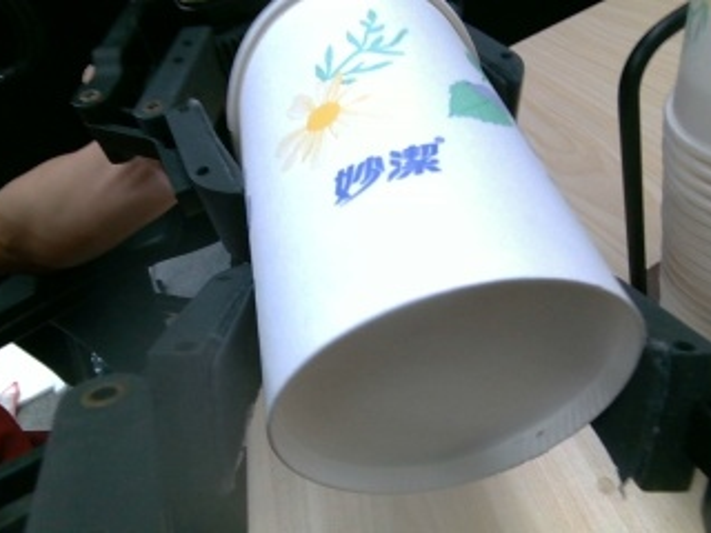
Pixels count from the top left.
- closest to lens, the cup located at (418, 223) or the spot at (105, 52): The cup located at (418, 223)
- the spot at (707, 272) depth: 14.4cm
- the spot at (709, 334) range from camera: 15.7cm
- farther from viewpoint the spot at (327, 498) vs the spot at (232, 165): The spot at (327, 498)
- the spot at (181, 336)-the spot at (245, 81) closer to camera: The spot at (181, 336)
